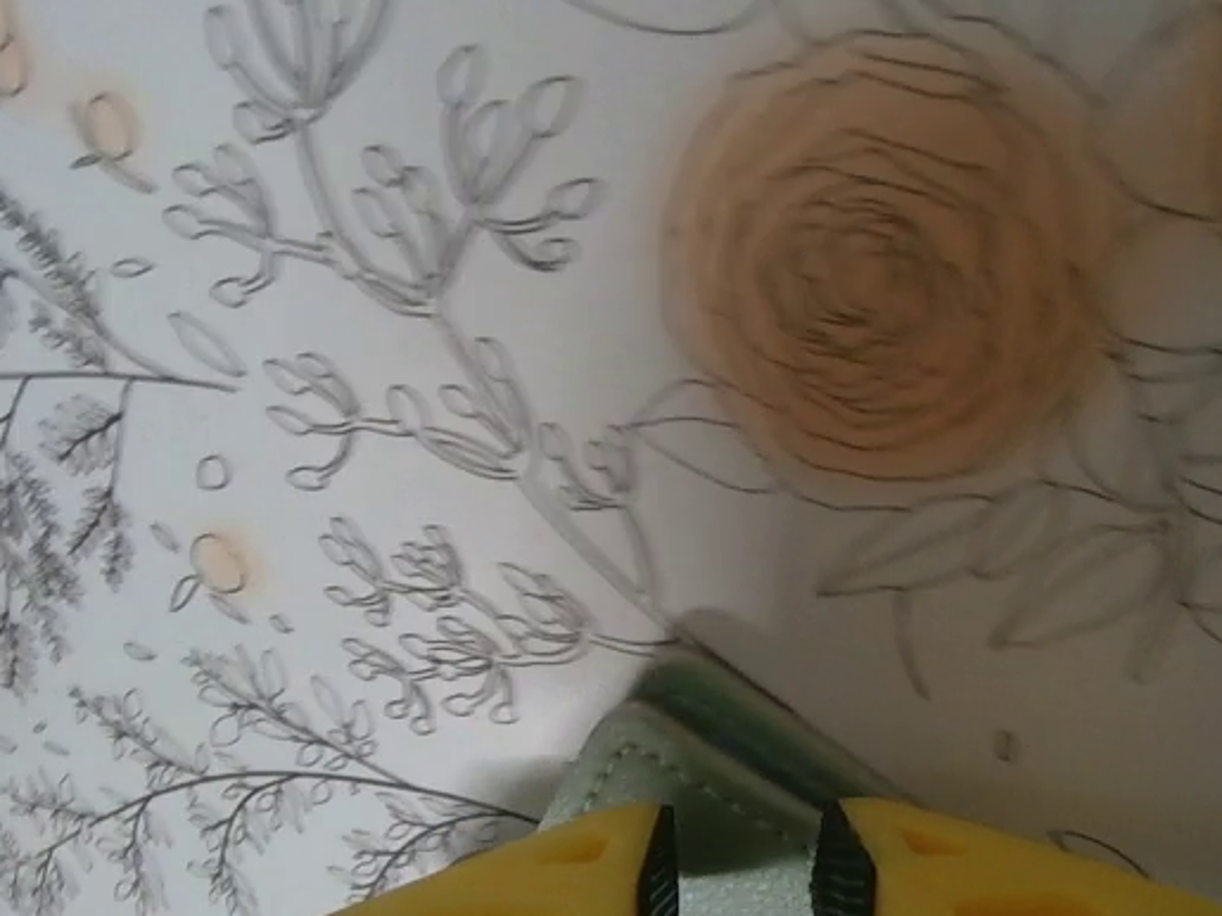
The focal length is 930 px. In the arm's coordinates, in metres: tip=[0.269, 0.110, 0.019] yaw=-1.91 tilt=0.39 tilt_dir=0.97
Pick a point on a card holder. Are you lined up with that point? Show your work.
Card holder: at (715, 760)
Going straight down, the gripper lands at: (771, 819)
Error right in the picture ≈ -0.007 m
Error up in the picture ≈ 0.004 m
Picture right, in the arm's axes = (cos(yaw), sin(yaw)) = (cos(-1.91), sin(-1.91)) = (-0.333, -0.943)
Picture up, in the arm's axes = (-sin(yaw), cos(yaw)) = (0.943, -0.333)
Move = error right * picture right + error up * picture up = -0.007 * (-0.333, -0.943) + 0.004 * (0.943, -0.333) = (0.006, 0.005) m
New position = tip + move = (0.269, 0.110) + (0.006, 0.005) = (0.275, 0.115) m
Length of the move = sqrt(0.006^2 + 0.005^2) = 0.008 m
Lined up (within 0.02 m)? 0.008 < 0.02, so yes
